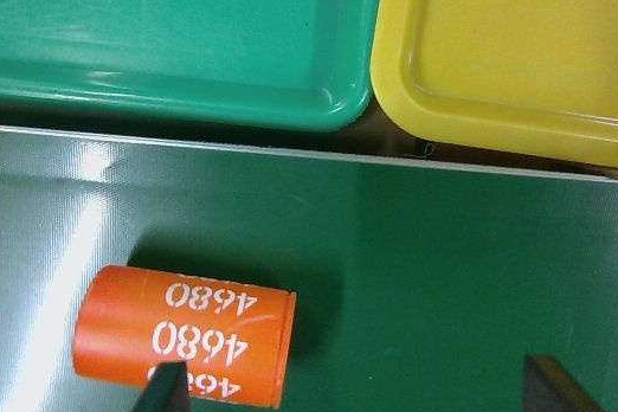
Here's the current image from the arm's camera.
Relative to the yellow tray seen at (530, 34), is steering to the left a move toward or away from it? Away from
If this photo were cut into a left photo and a right photo, which one, left or right, would the orange cylinder seen at (145, 319) mostly fit into? Left
